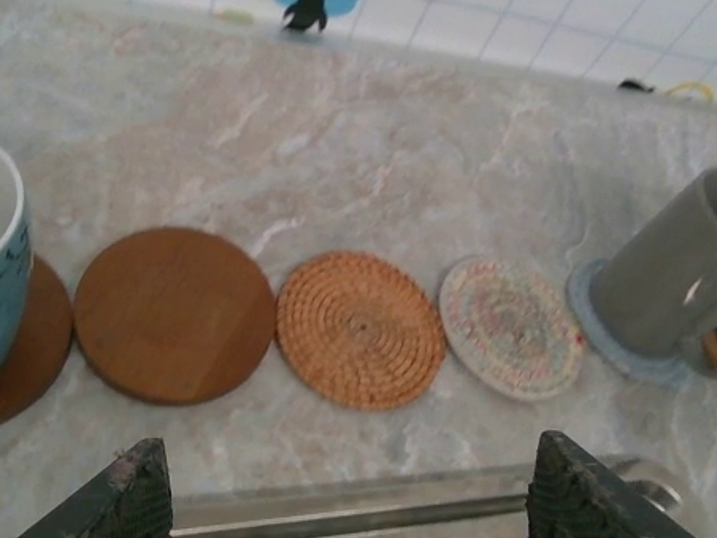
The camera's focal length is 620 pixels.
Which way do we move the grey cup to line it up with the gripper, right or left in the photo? left
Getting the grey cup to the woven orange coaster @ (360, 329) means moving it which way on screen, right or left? left
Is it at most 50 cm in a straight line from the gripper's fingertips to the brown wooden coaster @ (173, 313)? yes
